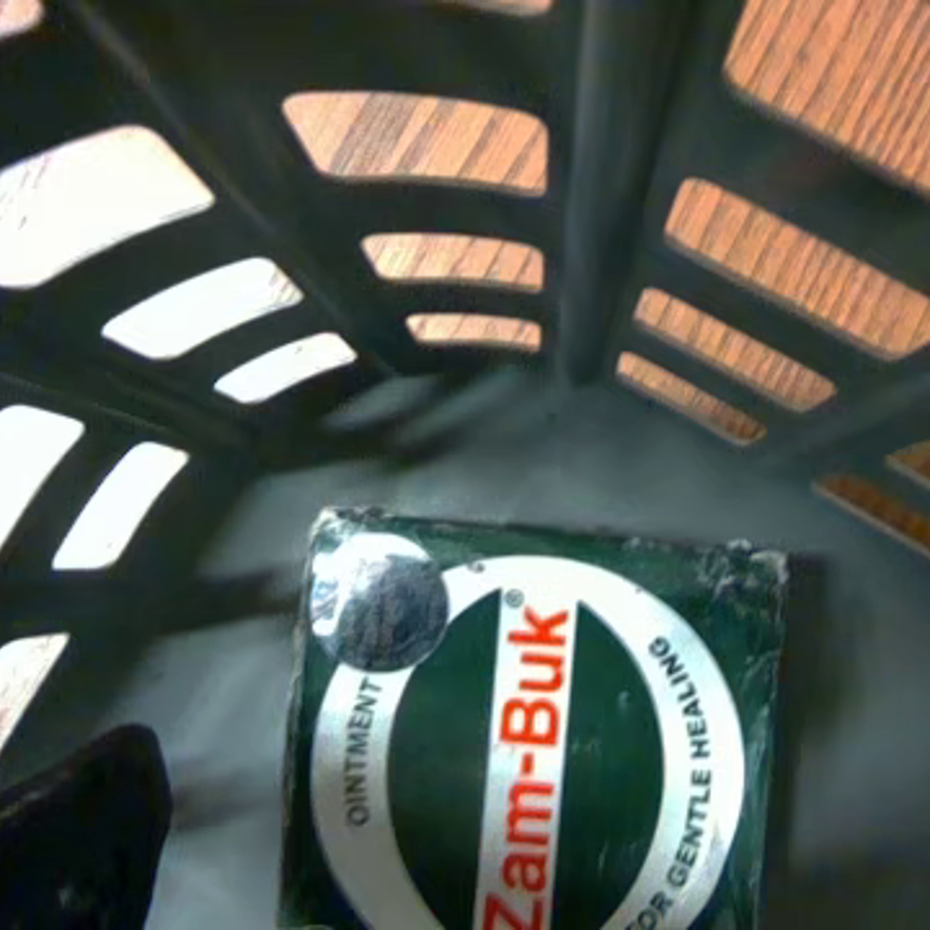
* **the green pack offset left or right of the jaws:** left: 0.004 metres
* **the green pack approach depth from the fingertips:** 0.012 metres
